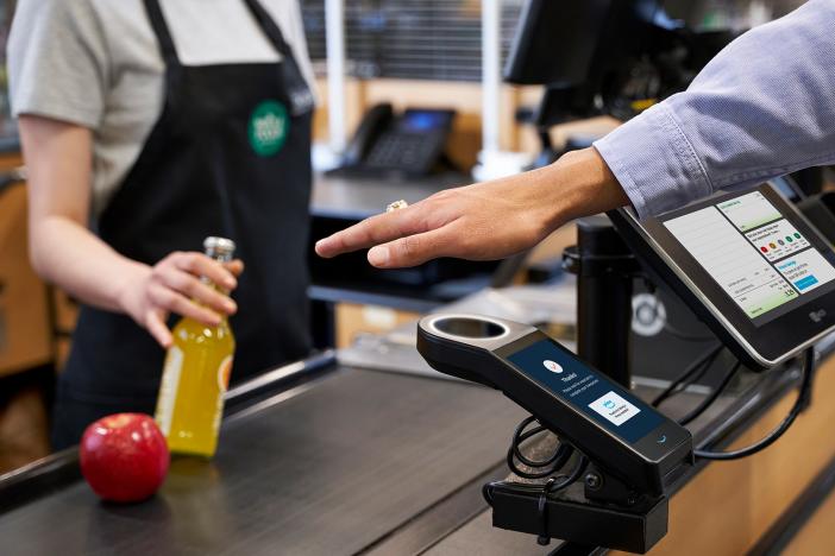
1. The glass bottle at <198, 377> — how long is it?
~0.20 meters
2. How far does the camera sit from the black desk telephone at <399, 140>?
~4.11 meters
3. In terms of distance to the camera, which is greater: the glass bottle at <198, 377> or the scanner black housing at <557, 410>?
the glass bottle
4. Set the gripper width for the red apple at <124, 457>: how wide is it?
~0.08 meters
